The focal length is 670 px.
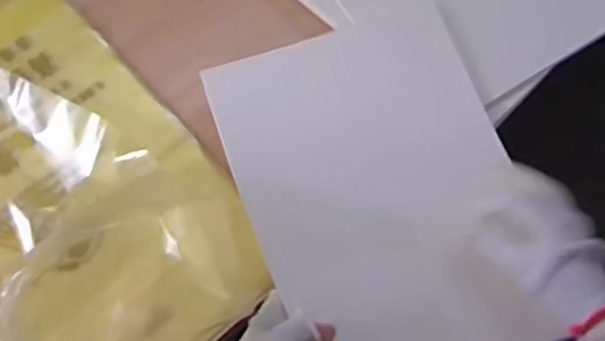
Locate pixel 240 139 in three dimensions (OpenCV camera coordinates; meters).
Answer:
(-0.059, -0.030, 0.648)

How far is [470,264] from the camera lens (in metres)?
0.582

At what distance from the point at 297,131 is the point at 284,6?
0.187 metres

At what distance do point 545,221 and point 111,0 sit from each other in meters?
0.525

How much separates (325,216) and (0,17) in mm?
424

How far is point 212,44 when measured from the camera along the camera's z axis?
0.747m

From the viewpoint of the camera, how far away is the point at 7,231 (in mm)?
650

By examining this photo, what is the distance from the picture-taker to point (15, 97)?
2.311ft

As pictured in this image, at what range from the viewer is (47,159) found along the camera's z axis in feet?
2.255

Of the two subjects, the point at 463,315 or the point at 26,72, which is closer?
the point at 463,315

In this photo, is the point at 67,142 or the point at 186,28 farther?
the point at 186,28

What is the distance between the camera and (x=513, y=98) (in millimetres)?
704

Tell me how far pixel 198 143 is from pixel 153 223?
0.308 feet

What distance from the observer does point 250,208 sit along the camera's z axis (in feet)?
2.040

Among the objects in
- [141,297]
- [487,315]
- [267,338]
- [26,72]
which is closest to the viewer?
[267,338]

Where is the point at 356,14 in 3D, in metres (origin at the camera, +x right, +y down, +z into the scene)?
(0.061, -0.174, 0.740)

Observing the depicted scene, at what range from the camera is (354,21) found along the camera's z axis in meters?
0.734

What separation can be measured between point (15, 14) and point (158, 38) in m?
0.157

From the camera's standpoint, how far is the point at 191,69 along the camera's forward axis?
0.732m

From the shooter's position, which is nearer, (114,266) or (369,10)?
(114,266)

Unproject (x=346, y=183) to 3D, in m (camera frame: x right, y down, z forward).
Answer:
(0.042, 0.012, 0.624)

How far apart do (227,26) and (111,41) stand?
126 mm

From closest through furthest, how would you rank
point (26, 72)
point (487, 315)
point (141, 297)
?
1. point (487, 315)
2. point (141, 297)
3. point (26, 72)
